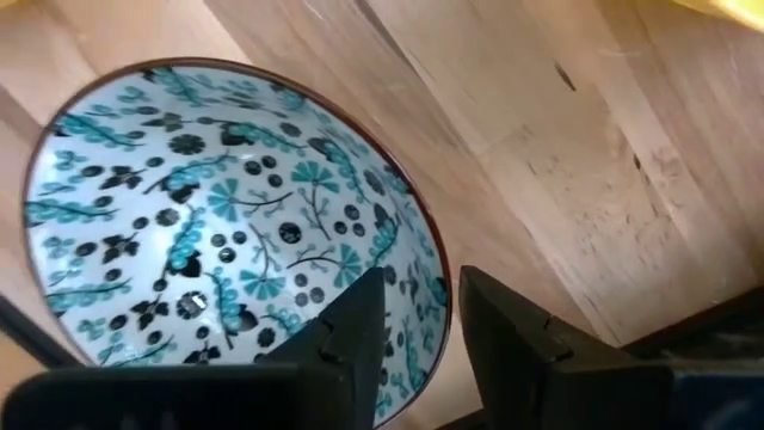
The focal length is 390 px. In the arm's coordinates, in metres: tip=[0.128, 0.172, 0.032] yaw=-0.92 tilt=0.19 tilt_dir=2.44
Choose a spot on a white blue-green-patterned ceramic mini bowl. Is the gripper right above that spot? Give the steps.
White blue-green-patterned ceramic mini bowl: pixel (221, 201)
Going straight down, the gripper lands at: (425, 281)
Error right in the image ≈ -0.077 m
Error up in the image ≈ 0.010 m
Image right, in the arm's axes = (cos(yaw), sin(yaw)) = (cos(-0.92), sin(-0.92)) = (0.606, -0.796)
Image up, in the arm's axes = (-sin(yaw), cos(yaw)) = (0.796, 0.606)
Move = error right · image right + error up · image up = -0.077 · (0.606, -0.796) + 0.010 · (0.796, 0.606) = (-0.039, 0.067) m
Target = tip + move = (0.128, 0.172) + (-0.039, 0.067) = (0.089, 0.239) m
Length of the move = √((-0.039)² + 0.067²) = 0.078 m
Lined up (within 0.02 m)? 0.078 ≥ 0.02, so no
